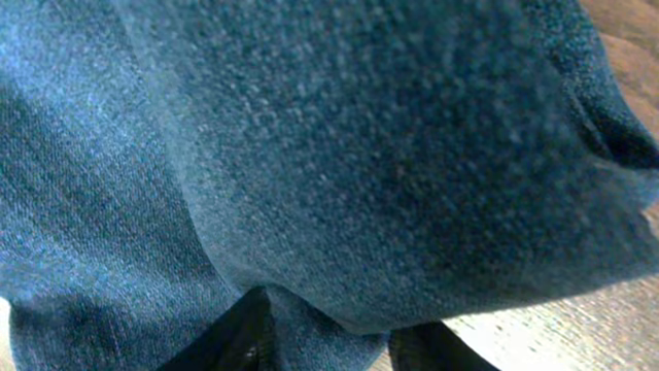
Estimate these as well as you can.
Of the spot at pixel (73, 270) and the spot at pixel (345, 288), the camera is farther from the spot at pixel (73, 270).
Of the spot at pixel (62, 317) and the spot at pixel (421, 236), the camera is farther from the spot at pixel (62, 317).
Of the spot at pixel (293, 161) and the spot at pixel (51, 289), the camera is farther from the spot at pixel (51, 289).
The spot at pixel (173, 200) appears at a camera distance of 10.4 cm.
